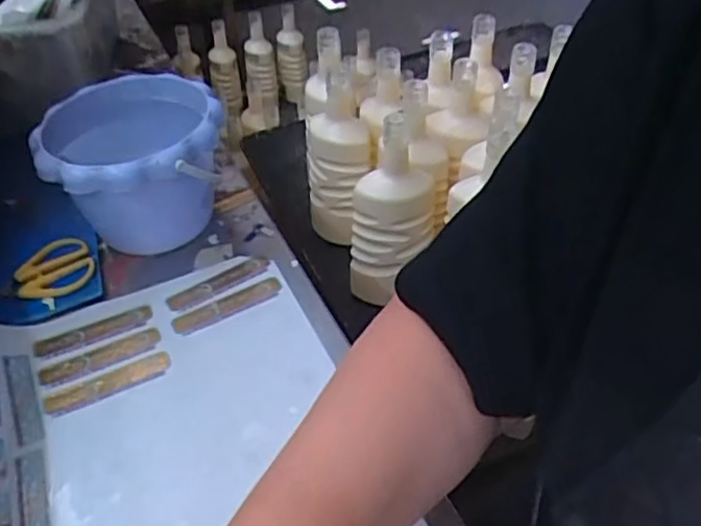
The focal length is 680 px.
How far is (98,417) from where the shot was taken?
1.584 feet

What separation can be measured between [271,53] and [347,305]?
5.343 feet

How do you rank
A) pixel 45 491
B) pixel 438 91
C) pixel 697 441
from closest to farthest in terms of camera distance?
pixel 697 441, pixel 45 491, pixel 438 91

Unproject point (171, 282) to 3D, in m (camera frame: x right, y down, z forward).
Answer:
(-0.154, 0.017, 0.582)

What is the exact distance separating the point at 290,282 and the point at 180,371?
4.74 inches

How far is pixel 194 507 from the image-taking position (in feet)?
1.40

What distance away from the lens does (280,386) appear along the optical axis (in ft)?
1.62

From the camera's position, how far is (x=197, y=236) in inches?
24.28

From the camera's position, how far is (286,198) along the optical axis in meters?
1.12

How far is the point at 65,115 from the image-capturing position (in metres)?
0.62

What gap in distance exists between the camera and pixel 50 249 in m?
0.60

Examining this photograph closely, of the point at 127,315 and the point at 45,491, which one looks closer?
the point at 45,491

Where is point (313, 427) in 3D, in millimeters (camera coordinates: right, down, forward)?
(-18, 78, 324)

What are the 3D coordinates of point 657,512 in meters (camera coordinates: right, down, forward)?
(0.113, 0.092, 0.254)

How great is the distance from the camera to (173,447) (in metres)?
0.46

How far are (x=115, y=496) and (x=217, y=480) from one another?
0.217 ft

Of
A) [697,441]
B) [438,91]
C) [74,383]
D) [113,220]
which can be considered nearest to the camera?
[697,441]

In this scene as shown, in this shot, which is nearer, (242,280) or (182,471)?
(182,471)

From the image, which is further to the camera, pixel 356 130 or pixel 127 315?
pixel 356 130

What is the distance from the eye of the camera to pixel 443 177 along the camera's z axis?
87.3 cm

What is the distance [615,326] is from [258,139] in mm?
1066

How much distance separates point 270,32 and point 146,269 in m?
1.95

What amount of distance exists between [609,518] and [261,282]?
36.3cm
